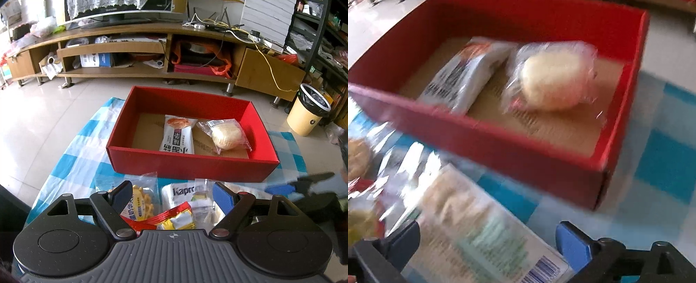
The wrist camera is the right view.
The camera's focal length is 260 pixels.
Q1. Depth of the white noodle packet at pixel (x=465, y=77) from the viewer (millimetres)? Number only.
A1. 244

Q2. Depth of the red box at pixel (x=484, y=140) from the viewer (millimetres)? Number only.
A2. 149

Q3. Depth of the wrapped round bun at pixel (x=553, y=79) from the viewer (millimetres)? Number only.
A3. 197

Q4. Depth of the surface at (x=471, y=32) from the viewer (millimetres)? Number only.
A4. 320

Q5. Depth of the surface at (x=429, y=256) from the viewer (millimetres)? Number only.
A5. 156

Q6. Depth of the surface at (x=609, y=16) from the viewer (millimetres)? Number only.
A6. 224

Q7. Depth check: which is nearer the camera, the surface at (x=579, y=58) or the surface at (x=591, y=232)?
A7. surface at (x=591, y=232)

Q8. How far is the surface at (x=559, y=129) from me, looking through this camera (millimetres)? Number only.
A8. 214

